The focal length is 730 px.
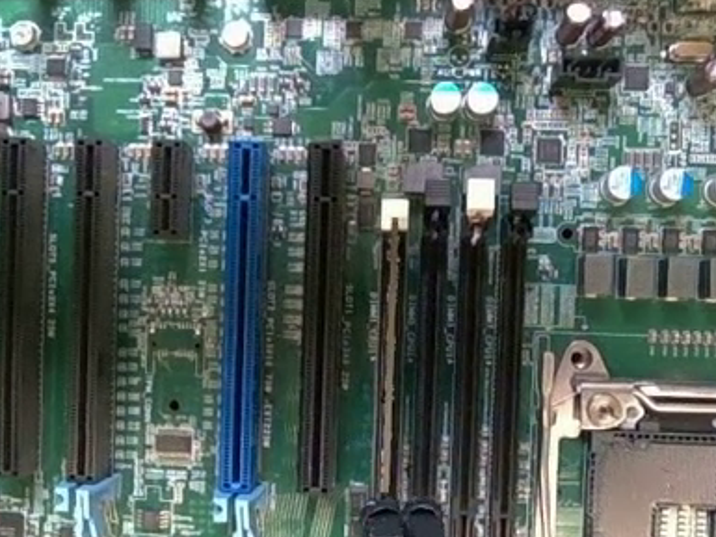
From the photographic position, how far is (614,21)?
184 mm

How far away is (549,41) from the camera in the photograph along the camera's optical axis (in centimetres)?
19.7

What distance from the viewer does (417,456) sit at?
0.619 feet

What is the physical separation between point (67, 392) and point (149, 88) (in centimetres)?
8.5

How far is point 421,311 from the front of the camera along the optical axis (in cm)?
19.0

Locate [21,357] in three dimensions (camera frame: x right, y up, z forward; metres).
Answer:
(-0.089, -0.024, 0.189)

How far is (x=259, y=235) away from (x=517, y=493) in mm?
95

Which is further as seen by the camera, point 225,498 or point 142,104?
point 142,104

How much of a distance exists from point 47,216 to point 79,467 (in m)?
0.069

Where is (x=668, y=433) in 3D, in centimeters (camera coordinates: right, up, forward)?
(8.0, -4.3, 18.6)

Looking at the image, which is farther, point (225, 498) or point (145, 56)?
point (145, 56)

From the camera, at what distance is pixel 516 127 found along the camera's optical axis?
0.196m

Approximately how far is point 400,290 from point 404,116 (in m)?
0.046

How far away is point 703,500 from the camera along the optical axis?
186mm

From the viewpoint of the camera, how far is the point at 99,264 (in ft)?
0.630

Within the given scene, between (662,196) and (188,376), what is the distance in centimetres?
13.2

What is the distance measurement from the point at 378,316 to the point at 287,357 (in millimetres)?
27

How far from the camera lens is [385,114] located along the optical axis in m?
0.198

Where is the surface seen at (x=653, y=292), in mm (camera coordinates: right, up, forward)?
(75, -6, 186)

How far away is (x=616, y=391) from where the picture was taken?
0.608 ft
